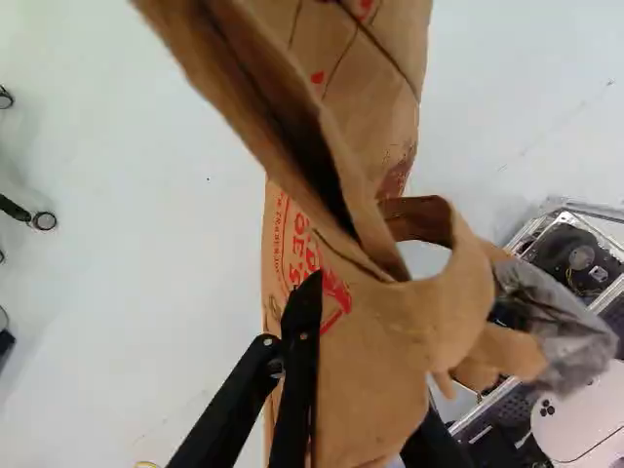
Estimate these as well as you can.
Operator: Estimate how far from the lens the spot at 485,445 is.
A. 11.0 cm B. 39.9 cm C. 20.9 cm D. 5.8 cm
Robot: B.
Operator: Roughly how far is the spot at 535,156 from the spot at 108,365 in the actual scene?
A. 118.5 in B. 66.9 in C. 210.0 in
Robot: B.
